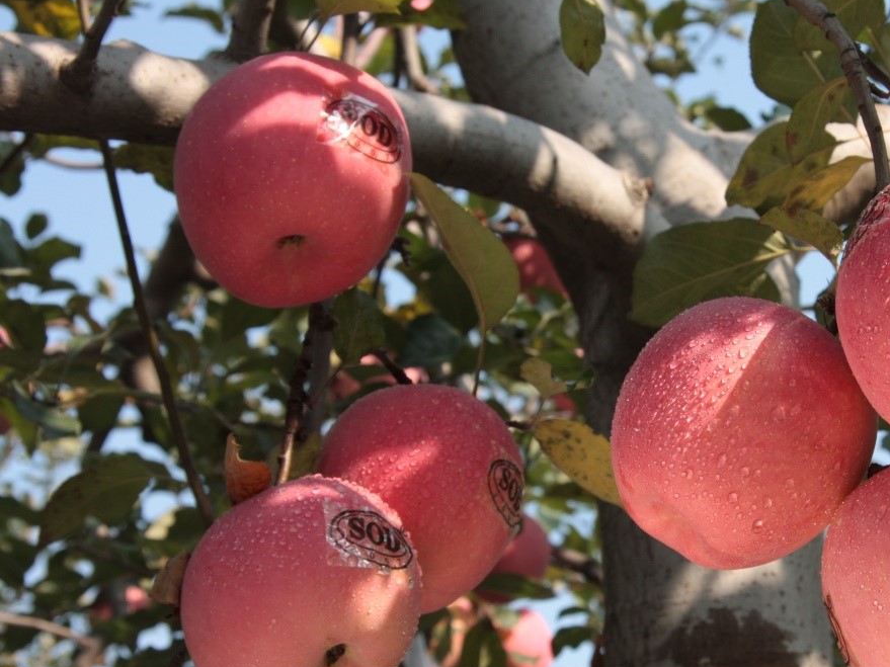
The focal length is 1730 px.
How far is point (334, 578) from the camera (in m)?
0.552
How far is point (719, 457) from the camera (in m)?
0.510
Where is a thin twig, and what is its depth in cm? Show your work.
Location: (153, 344)
Edges: (99, 145), (207, 525)
Size in the image = √((207 - 99)² + (525 - 145)²) = 395 px
Actual size ≈ 15.4 cm
Distance from the camera = focal length · actual size / size in the image = 1730 · 15.4 / 395 = 67.4 cm
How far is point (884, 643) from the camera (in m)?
0.509
